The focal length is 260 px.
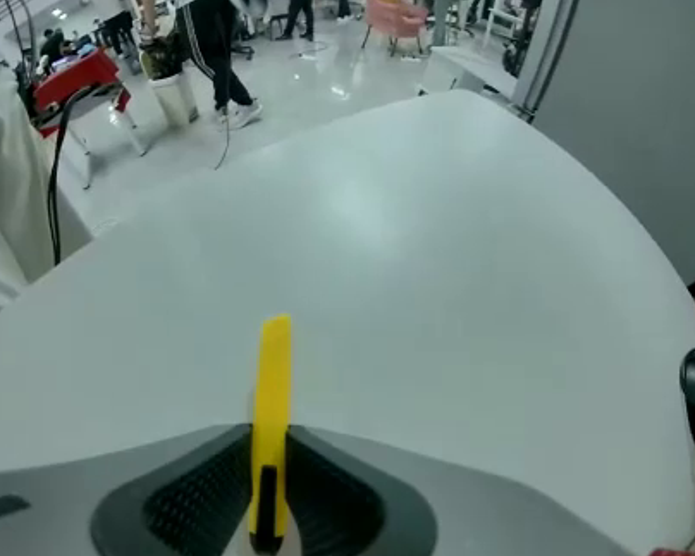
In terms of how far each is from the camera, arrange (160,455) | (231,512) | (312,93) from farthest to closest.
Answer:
(312,93) → (160,455) → (231,512)

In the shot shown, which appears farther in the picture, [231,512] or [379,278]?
[379,278]

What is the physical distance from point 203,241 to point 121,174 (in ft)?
6.146

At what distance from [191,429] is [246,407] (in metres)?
0.033

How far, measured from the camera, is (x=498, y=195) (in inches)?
9.07

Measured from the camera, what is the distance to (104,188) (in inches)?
46.70

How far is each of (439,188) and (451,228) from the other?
0.147 feet

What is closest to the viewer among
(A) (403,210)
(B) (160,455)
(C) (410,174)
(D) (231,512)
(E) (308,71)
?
(D) (231,512)

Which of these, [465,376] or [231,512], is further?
[465,376]

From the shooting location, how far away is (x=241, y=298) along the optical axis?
15.1cm

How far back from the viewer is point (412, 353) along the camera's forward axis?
0.145 metres

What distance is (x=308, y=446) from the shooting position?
0.082 meters

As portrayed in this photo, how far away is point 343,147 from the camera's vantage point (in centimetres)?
24.5

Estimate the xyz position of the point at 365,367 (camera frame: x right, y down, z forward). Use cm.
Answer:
(1.1, 4.8, 13.8)

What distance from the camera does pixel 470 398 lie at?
0.135 m

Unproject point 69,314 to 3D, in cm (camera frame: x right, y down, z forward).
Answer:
(-21.0, 2.4, 12.5)

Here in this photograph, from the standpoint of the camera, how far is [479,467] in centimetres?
11.6

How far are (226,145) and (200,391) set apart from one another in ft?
5.742

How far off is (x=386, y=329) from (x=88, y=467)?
0.199 metres

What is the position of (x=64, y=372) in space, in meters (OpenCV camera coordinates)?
(-0.190, 0.064, 0.103)

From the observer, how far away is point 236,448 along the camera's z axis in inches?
3.13

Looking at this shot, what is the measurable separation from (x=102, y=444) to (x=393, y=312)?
194mm

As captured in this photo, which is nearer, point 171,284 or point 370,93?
point 171,284
